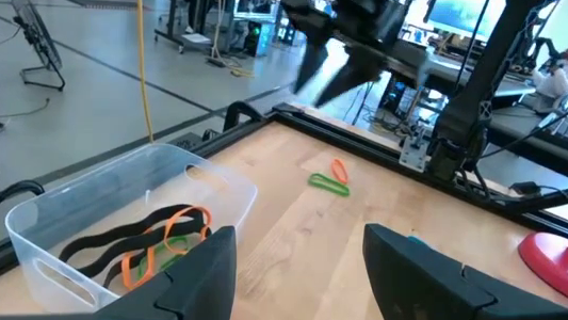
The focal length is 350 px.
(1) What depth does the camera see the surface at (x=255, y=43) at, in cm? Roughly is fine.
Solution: 456 centimetres from the camera.
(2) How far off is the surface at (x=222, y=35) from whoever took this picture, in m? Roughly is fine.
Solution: Somewhere near 4.20 metres.
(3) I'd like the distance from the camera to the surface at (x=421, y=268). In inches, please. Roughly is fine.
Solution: Roughly 3 inches.
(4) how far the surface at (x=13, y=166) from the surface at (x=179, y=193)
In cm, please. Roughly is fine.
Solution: About 162 centimetres apart.
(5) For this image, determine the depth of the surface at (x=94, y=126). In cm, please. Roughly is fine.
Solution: Roughly 210 centimetres.
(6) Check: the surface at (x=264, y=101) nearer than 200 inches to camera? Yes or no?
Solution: Yes
